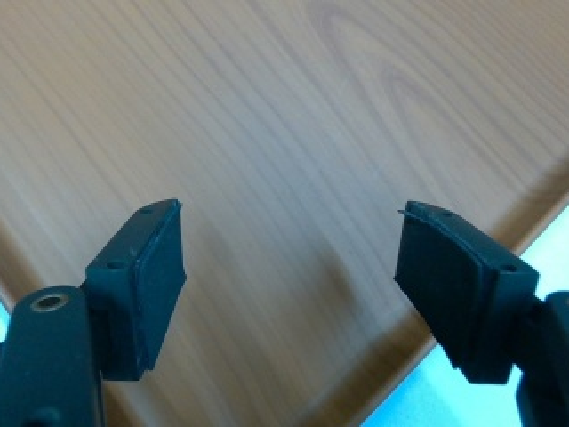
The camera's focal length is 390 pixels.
Measured from the camera, the spot at (41, 168) is 11.8cm away.
Looking through the camera, the spot at (523, 233) is about 13.4cm away.
distance from the spot at (505, 54) to the spot at (281, 287) is roughly 13.0cm
distance from the spot at (150, 276) to the spot at (523, 233) is roughly 12.2cm
Weighing the spot at (505, 54) against the spot at (472, 285) for camera distance, the nearer is the spot at (472, 285).
From the lens, the spot at (281, 287) is about 12.2cm away.
